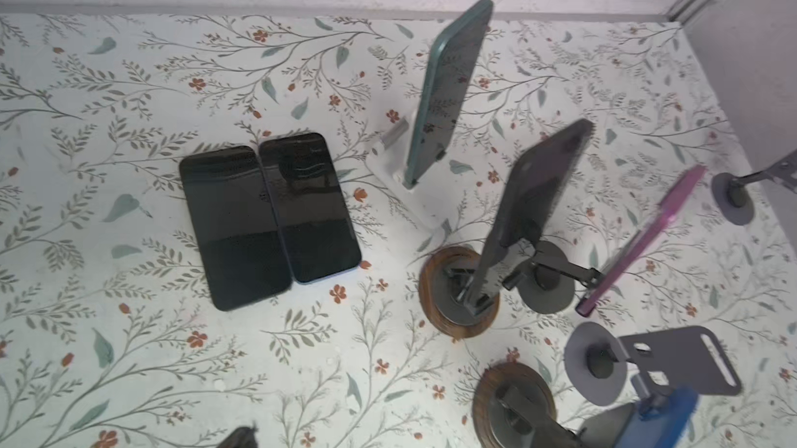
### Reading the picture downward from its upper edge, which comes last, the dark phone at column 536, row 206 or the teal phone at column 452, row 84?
The dark phone.

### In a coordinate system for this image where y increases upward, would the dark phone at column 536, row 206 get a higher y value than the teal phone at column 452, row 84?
No.

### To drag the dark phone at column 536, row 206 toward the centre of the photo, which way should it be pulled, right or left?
Left.

